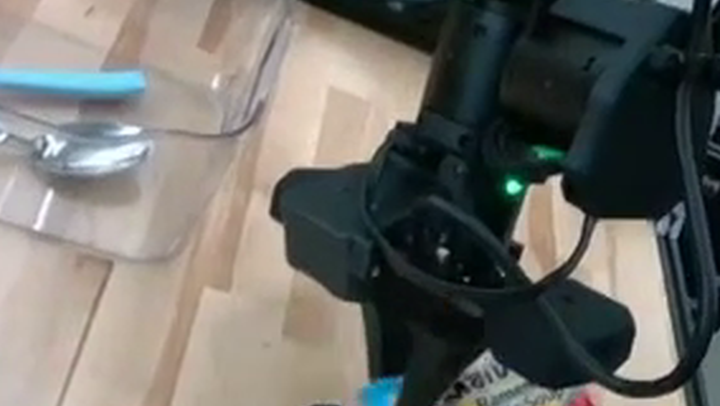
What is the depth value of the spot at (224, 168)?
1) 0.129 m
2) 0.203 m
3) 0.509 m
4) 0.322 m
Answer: 3
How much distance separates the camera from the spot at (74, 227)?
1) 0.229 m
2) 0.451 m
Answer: 2
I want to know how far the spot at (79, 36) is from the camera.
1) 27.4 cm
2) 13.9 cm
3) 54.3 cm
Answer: 3
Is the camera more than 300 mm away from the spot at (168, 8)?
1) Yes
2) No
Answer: 1
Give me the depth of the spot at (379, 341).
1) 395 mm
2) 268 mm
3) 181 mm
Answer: 1
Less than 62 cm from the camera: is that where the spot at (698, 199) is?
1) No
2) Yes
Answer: 2
